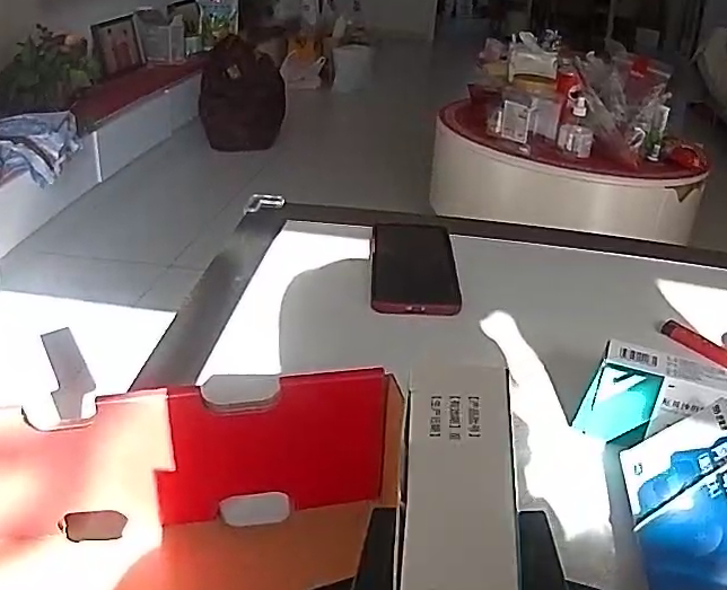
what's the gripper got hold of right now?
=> it looks like it's holding a long white box with some dark printed text on it.
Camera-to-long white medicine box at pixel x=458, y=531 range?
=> 0.1 meters
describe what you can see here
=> a sunlit table has a phone lying on it, with an open red cardboard box on the left and some blue, teal and white boxes on the right. behind it is a tiled floor with a dark bag and a rounded white stand with a red top, piled with bottles and packets. a long ledge with a plant and some frames runs along the left wall.
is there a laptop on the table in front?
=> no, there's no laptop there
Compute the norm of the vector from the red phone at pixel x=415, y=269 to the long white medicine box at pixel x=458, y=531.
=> 0.5 meters
